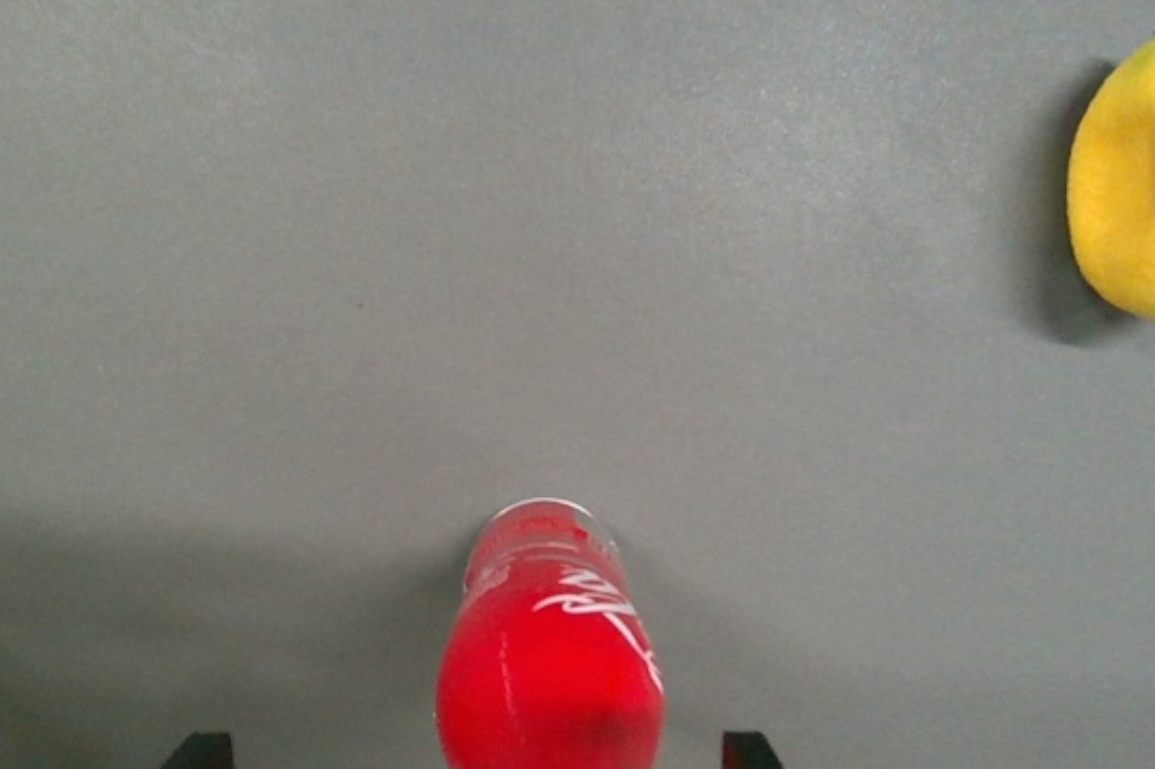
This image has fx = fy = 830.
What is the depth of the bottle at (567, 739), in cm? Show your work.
Real size ~ 4.4 cm
Opposite edges: (440, 739), (660, 739)
Apparent size = 660 - 440 = 220 px
Depth = focal length * real size / apparent size = 830 * 4.4 / 220 = 16.6 cm
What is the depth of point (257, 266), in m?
0.27
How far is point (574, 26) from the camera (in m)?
0.26
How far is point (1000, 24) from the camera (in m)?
0.27
